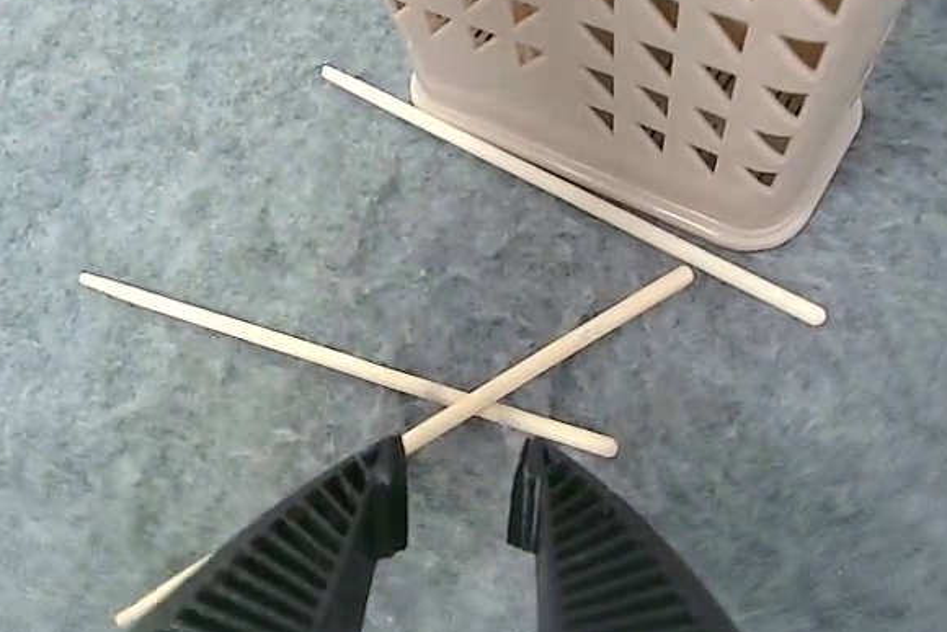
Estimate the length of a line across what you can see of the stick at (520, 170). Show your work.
Actual size ≈ 18.9 cm
Endpoints: (322, 72), (824, 320)
Size in the image = √((824 - 322)² + (320 - 72)²) = 560 px
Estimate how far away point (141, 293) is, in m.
0.260
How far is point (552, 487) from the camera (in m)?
0.120
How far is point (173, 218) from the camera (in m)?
0.273
